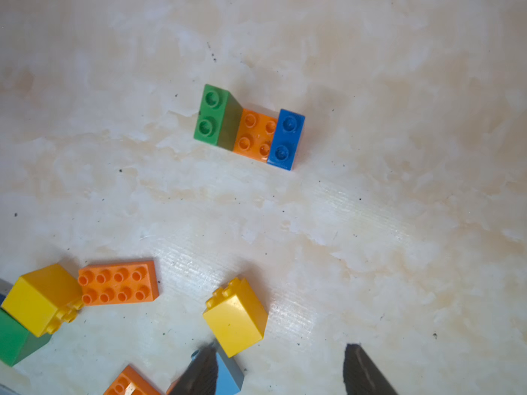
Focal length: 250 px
Jaw opening for the orange brick located at (124,282)?
A) 0.8 cm B) 1.6 cm C) 3.1 cm

C

What would a ruler say the orange brick located at (124,282) is, lengthwise?
A) 13.2 cm B) 6.7 cm

B

Give me the range from the camera to the green brick located at (9,342).
A) 5.1 cm B) 2.5 cm C) 20.8 cm D) 10.2 cm

C

Give an estimate of the distance between the blue brick located at (285,143) and the green brick located at (9,342).
A) 12.6 cm B) 26.9 cm

B

Looking at this photo, what's the depth of the blue brick located at (285,143)?
A) 9.2 cm B) 25.9 cm C) 15.5 cm

C

